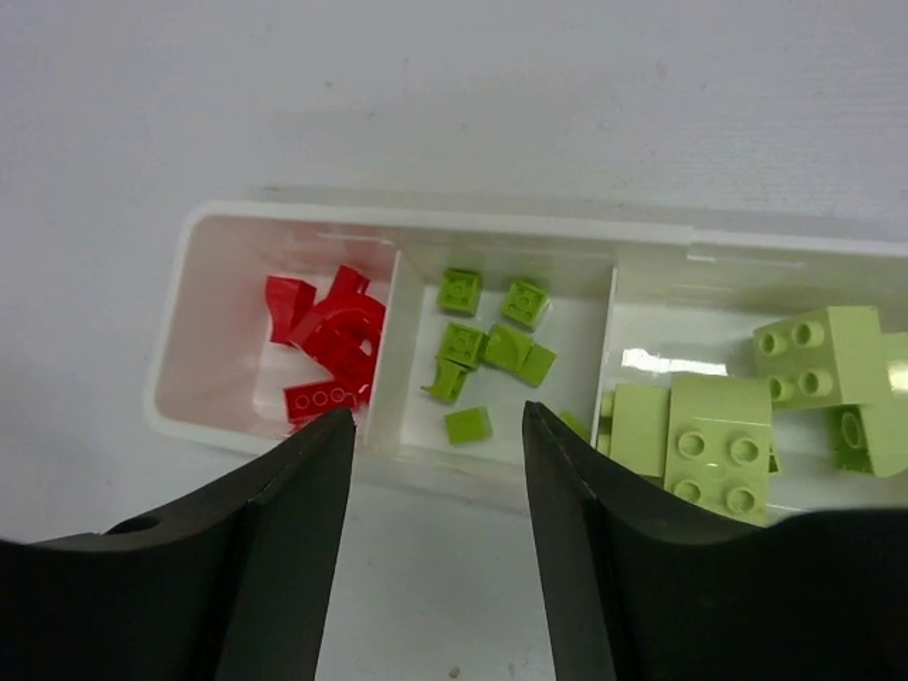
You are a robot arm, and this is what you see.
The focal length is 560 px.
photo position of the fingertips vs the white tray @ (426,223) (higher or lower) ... lower
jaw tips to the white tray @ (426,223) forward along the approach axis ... 86 mm
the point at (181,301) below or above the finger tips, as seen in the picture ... above
